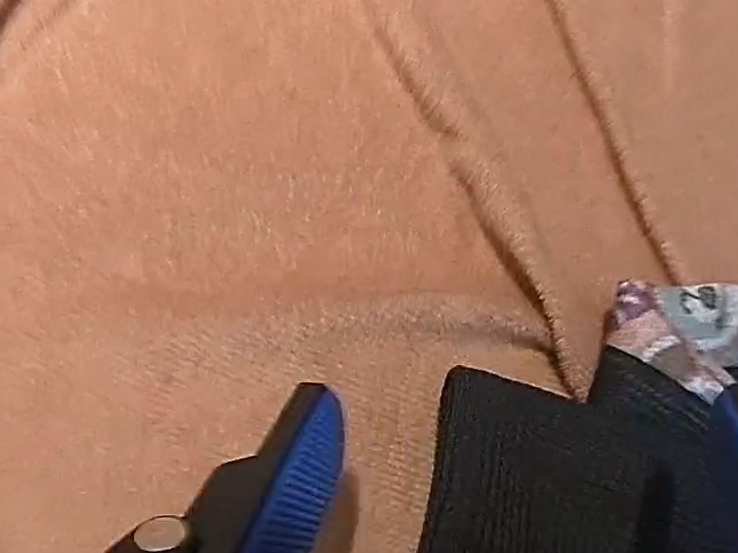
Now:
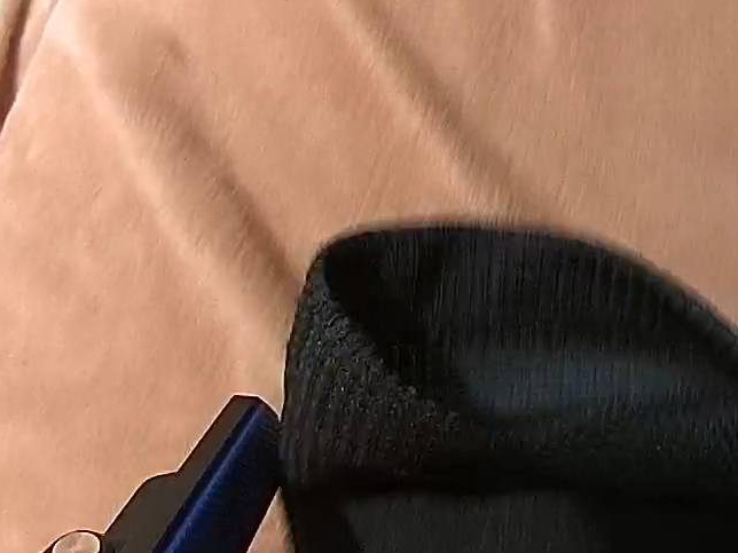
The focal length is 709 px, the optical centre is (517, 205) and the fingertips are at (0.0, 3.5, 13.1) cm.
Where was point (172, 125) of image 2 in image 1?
out of view
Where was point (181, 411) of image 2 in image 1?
[377, 210]
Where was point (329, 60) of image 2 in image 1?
[528, 17]
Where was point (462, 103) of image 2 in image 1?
[613, 95]
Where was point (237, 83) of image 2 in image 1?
out of view
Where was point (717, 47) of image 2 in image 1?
out of view
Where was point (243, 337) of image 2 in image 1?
[441, 173]
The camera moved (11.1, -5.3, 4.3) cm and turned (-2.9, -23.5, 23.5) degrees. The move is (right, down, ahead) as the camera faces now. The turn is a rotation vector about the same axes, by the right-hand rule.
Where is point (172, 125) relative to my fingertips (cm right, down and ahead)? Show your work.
In image 1: out of view, so can't triangulate
Depth by eye ≈ 17.2 cm
Right of the camera ≈ -9.2 cm
Down from the camera ≈ -2.1 cm
Offset = (right, down, depth) - fingertips = (-9.2, -2.1, 17.2) - (0.0, 3.5, 13.1) = (-9.2, -5.6, 4.1) cm
Between the fingers? no
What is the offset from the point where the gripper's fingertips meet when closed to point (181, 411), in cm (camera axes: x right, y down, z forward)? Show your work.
In image 1: (377, 210)
Lens distortion: large, but it mostly cancels out here
With the camera's turn undone = (377, 210) rotated by (2.9, 23.5, -23.5) degrees = (670, 170)
Parallax in x = 670 - 181 = 489 px
Pixels from centre = 670 - 517 = 153 px
Depth = (focal length * move right - pixels from centre * move ahead) / parallax = (709 * 11.1 - 153 * 4.3) / 489 = (7869.9 - 657.9) / 489 = 7212 / 489 = 14.7 cm
Right of the camera ≈ -7.8 cm
Down from the camera ≈ 4.8 cm
Offset = (right, down, depth) - fingertips = (-7.8, 4.8, 14.7) - (0.0, 3.5, 13.1) = (-7.8, 1.3, 1.6) cm
Between the fingers? no
